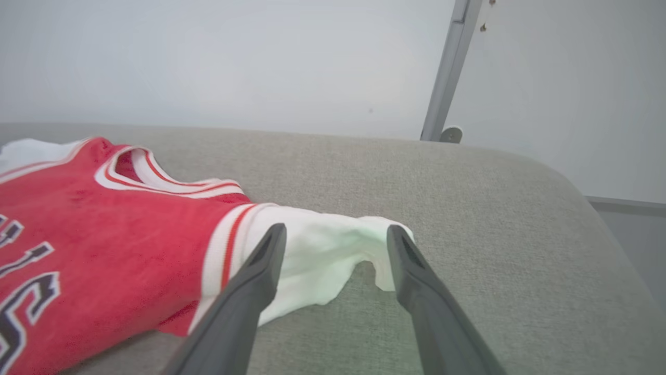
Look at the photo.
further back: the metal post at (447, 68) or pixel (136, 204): the metal post at (447, 68)
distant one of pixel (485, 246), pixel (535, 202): pixel (535, 202)
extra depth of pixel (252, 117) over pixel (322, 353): 347 millimeters
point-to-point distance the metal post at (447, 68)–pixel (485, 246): 360 millimeters
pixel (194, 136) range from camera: 324 millimeters
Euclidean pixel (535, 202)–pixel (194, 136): 388 millimeters
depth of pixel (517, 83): 466 millimeters
